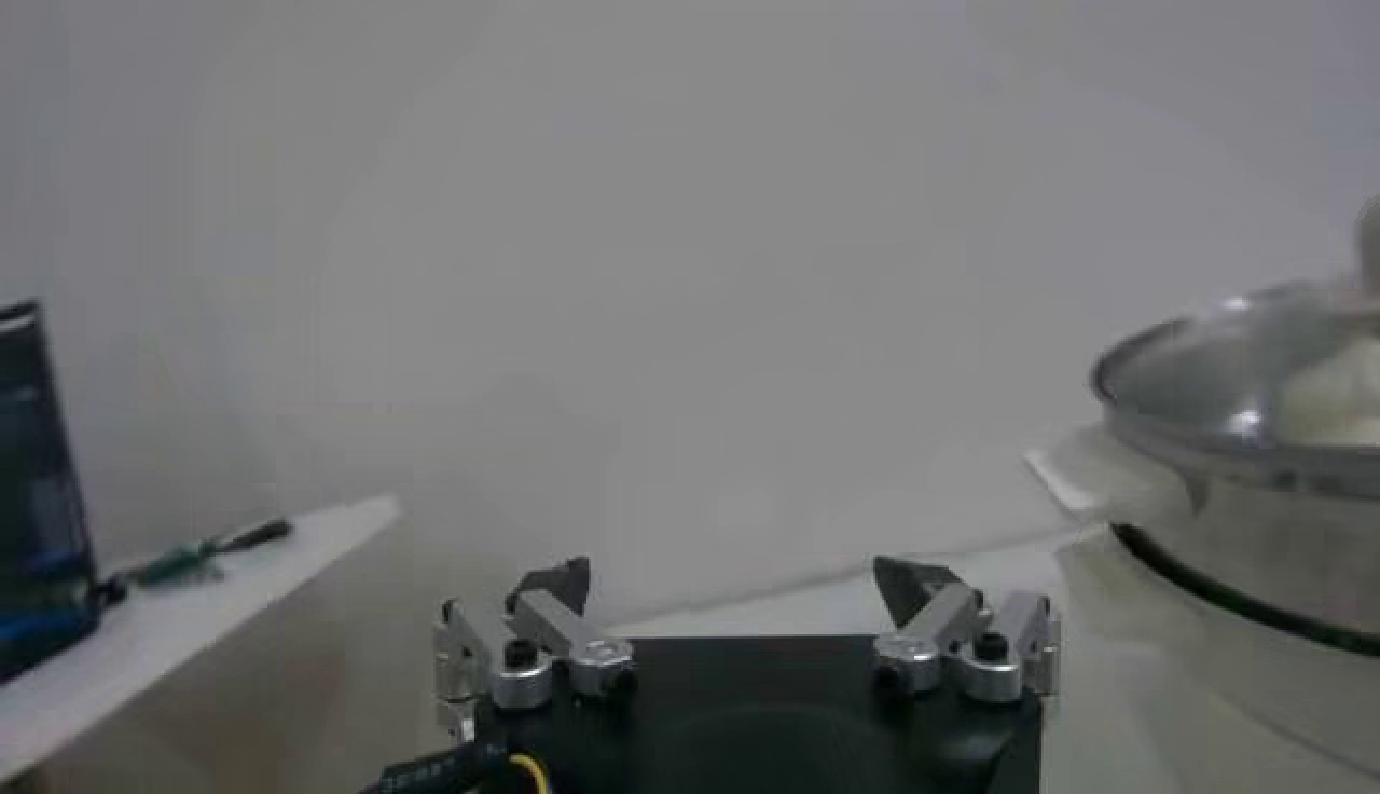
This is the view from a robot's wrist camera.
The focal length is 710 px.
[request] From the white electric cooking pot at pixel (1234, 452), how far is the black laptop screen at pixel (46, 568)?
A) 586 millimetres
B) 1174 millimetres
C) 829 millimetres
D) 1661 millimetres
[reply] C
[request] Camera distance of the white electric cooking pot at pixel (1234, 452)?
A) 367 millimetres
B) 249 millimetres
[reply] B
